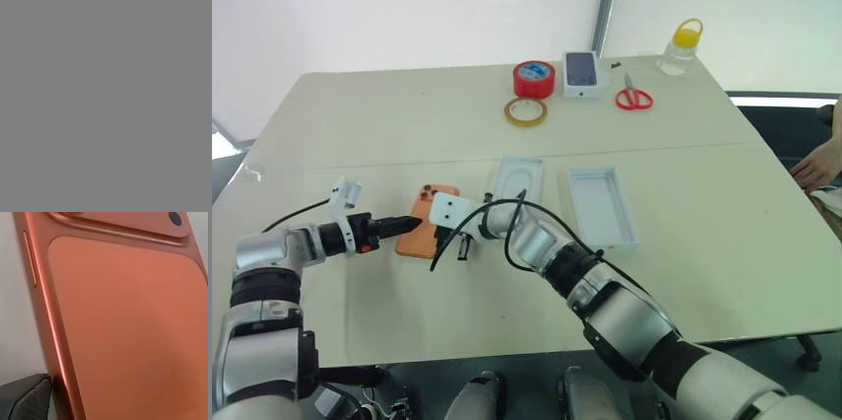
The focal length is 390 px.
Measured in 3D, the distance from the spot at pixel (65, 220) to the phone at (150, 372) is 2.0 in.
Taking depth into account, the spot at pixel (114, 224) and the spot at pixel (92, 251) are 0.6 in apart.
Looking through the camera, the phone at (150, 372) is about 4.4 in away.
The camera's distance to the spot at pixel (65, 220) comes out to 4.6 in.
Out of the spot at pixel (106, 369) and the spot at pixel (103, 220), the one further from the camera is the spot at pixel (103, 220).
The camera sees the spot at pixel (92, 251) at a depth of 4.6 in.
